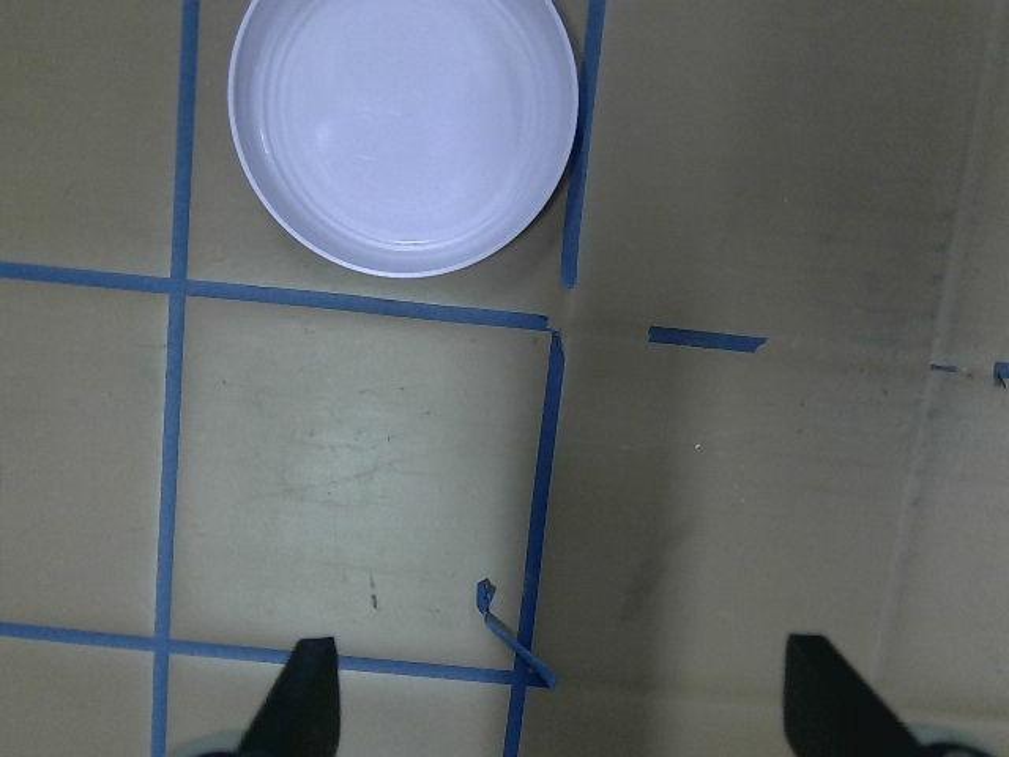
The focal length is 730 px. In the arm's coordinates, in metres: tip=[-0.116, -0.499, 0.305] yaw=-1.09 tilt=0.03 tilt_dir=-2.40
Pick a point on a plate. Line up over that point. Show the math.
Plate: pixel (404, 126)
Where the gripper would land: (524, 406)
Gap right in the picture ≈ -0.072 m
Gap up in the picture ≈ 0.174 m
Picture right, in the arm's axes = (cos(yaw), sin(yaw)) = (cos(-1.09), sin(-1.09)) = (0.462, -0.887)
Picture up, in the arm's axes = (-sin(yaw), cos(yaw)) = (0.887, 0.462)
Move = gap right * picture right + gap up * picture up = -0.072 * (0.462, -0.887) + 0.174 * (0.887, 0.462) = (0.121, 0.144) m
New position = tip + move = (-0.116, -0.499) + (0.121, 0.144) = (0.005, -0.355) m
Length of the move = sqrt(0.121^2 + 0.144^2) = 0.188 m
Lined up before the move (within 0.02 m)? 0.188 >= 0.02, so no
